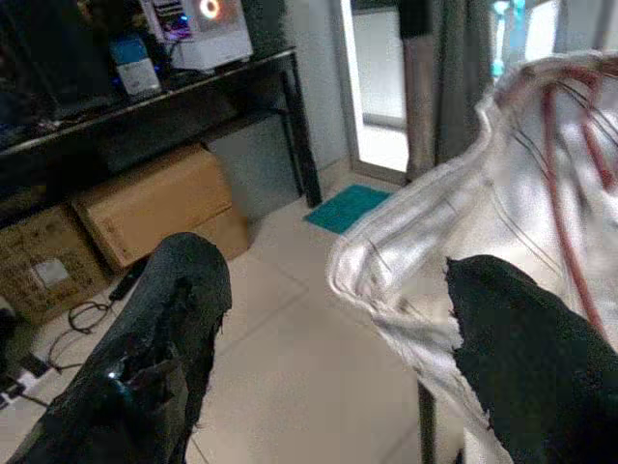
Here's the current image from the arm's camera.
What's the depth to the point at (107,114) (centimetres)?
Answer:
106.5 cm.
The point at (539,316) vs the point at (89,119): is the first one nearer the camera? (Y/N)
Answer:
Y.
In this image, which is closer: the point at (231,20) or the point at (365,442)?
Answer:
The point at (365,442).
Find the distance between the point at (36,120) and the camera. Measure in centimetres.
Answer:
105.8 cm.
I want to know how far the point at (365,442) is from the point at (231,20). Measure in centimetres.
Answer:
119.9 cm.
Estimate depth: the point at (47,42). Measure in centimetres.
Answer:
95.2 cm.
